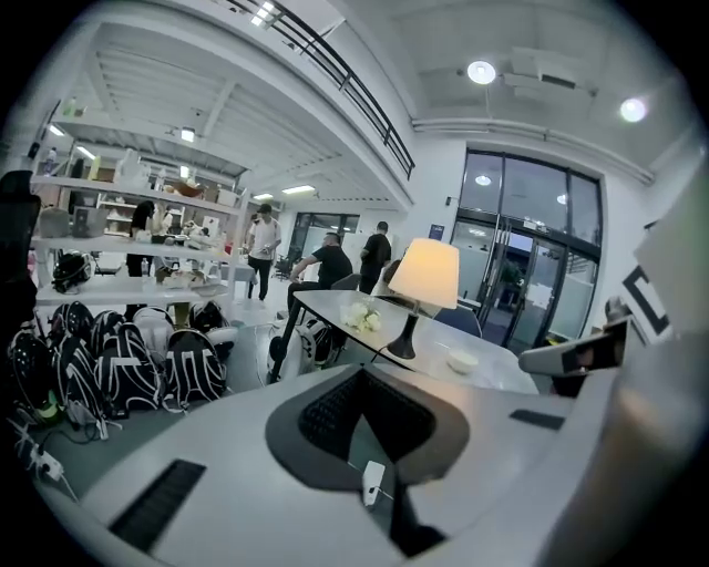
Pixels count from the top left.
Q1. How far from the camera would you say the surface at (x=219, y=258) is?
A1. 1230 mm

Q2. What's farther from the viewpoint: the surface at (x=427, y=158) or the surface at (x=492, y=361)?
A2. The surface at (x=427, y=158)

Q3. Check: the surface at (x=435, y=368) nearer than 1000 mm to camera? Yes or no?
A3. Yes

